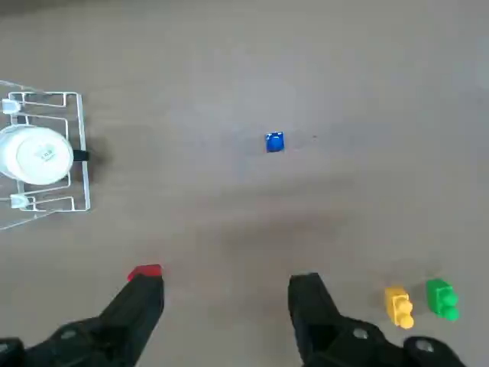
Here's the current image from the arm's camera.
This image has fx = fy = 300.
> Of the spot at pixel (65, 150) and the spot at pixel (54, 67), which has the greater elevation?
spot at pixel (65, 150)
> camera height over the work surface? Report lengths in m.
0.575
